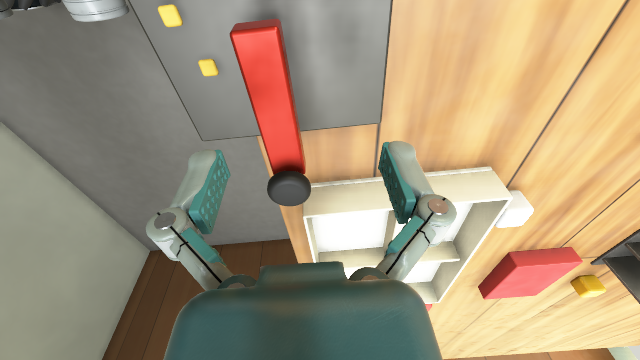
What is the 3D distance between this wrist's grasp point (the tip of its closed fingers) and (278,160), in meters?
0.048

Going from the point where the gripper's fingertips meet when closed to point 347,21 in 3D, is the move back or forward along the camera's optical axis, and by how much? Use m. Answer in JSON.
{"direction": "forward", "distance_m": 0.027}

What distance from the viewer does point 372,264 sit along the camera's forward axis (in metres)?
0.322

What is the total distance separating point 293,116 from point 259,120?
0.061 ft

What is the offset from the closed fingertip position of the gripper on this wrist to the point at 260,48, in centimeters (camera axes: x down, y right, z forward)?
(-4.8, -1.9, -0.4)

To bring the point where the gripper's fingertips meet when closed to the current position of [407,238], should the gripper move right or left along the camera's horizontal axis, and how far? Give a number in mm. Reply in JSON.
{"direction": "right", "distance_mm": 35}

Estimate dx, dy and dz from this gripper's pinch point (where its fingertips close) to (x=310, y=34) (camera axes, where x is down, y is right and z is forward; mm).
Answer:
(-74, 2, 31)

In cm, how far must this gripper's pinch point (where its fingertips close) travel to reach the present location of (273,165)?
5.2

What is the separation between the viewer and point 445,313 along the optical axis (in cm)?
58.3

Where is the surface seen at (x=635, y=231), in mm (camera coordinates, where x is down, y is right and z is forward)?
(69, 426, 350)

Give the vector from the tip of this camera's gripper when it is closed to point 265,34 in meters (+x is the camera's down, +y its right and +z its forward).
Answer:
(-0.052, -0.016, -0.008)

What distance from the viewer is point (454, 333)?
2.369ft

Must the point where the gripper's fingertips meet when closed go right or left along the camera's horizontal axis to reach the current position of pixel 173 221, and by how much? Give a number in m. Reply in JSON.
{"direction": "left", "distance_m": 0.041}

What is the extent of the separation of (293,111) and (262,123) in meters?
0.019

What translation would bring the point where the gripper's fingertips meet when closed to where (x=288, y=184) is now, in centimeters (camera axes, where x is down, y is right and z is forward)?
(1.3, -1.2, 3.7)

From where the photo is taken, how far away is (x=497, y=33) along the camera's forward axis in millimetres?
162

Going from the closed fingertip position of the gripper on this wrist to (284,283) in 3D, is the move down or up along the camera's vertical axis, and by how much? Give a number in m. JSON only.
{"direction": "down", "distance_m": 0.035}

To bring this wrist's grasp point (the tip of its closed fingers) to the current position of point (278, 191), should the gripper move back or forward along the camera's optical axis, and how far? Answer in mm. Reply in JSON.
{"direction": "forward", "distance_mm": 41}

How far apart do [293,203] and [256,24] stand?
0.101 metres

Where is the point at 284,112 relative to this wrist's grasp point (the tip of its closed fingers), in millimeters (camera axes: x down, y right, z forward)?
(-26, -12, 19)
